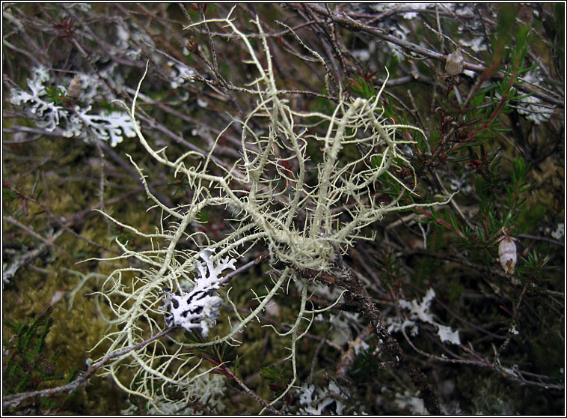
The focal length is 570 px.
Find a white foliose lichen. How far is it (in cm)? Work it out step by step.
Pixel: (70, 116)
Endpoints: (13, 89), (135, 135)
Apparent size = sqrt((135 - 13)^2 + (135 - 89)^2) = 130 px
Physical size: about 3.2 cm
Depth = focal length * physical size / apparent size = 570 * 3.2 / 130 = 14.0 cm
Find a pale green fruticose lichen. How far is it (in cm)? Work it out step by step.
Pixel: (253, 222)
Endpoints: (109, 374), (384, 84)
Apparent size = sqrt((384 - 109)^2 + (374 - 84)^2) = 400 px
Physical size: about 6.7 cm
Depth = focal length * physical size / apparent size = 570 * 6.7 / 400 = 9.5 cm
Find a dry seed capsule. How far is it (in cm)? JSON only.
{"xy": [507, 254], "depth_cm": 10.7}
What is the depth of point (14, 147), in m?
0.162
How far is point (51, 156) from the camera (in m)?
0.162
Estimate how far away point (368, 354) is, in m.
0.121
